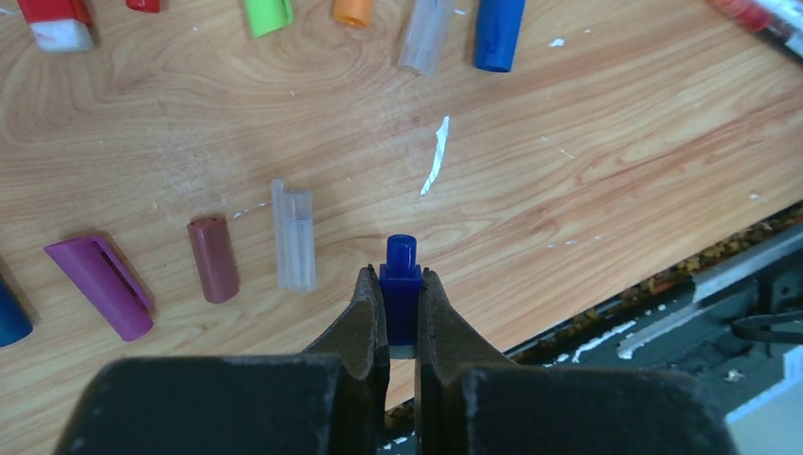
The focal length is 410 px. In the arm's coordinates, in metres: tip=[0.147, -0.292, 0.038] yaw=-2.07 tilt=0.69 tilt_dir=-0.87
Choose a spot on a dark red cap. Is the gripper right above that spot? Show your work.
Dark red cap: pixel (210, 239)
Going straight down, the gripper lands at: (384, 254)
Error right in the image: about -0.068 m
Error up in the image: about 0.013 m
Image right, in the arm's axes = (cos(yaw), sin(yaw)) = (cos(-2.07), sin(-2.07)) = (-0.479, -0.878)
Image up, in the arm's axes = (-sin(yaw), cos(yaw)) = (0.878, -0.479)
Move = error right * image right + error up * image up = -0.068 * (-0.479, -0.878) + 0.013 * (0.878, -0.479) = (0.044, 0.053) m
Target = tip + move = (0.147, -0.292) + (0.044, 0.053) = (0.191, -0.239) m
Length of the move = sqrt(0.044^2 + 0.053^2) = 0.069 m
Lined up (within 0.02 m)? 0.069 >= 0.02, so no
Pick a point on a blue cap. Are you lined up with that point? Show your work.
Blue cap: pixel (494, 21)
Going straight down, the gripper lands at: (384, 254)
Error right in the image: about 0.038 m
Error up in the image: about 0.094 m
Image right, in the arm's axes = (cos(yaw), sin(yaw)) = (cos(-2.07), sin(-2.07)) = (-0.479, -0.878)
Image up, in the arm's axes = (-sin(yaw), cos(yaw)) = (0.878, -0.479)
Move = error right * image right + error up * image up = 0.038 * (-0.479, -0.878) + 0.094 * (0.878, -0.479) = (0.064, -0.078) m
Target = tip + move = (0.147, -0.292) + (0.064, -0.078) = (0.211, -0.370) m
Length of the move = sqrt(0.064^2 + (-0.078)^2) = 0.101 m
Lined up (within 0.02 m)? 0.101 >= 0.02, so no
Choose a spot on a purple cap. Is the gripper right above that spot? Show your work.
Purple cap: pixel (84, 256)
Going straight down, the gripper lands at: (384, 254)
Error right in the image: about -0.106 m
Error up in the image: about 0.011 m
Image right, in the arm's axes = (cos(yaw), sin(yaw)) = (cos(-2.07), sin(-2.07)) = (-0.479, -0.878)
Image up, in the arm's axes = (-sin(yaw), cos(yaw)) = (0.878, -0.479)
Move = error right * image right + error up * image up = -0.106 * (-0.479, -0.878) + 0.011 * (0.878, -0.479) = (0.060, 0.088) m
Target = tip + move = (0.147, -0.292) + (0.060, 0.088) = (0.207, -0.204) m
Length of the move = sqrt(0.060^2 + 0.088^2) = 0.107 m
Lined up (within 0.02 m)? 0.107 >= 0.02, so no
